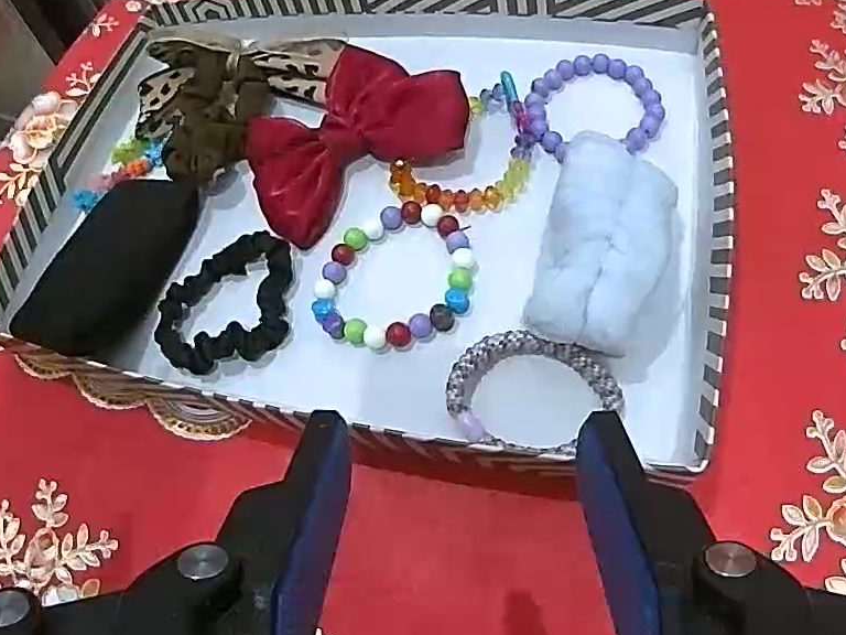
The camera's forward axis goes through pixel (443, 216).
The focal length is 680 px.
Question: Tell me the x, y and z of the red bow as seen from the camera, in cm, with x forward, y left, z up.
Answer: 30.9, 3.3, 6.8

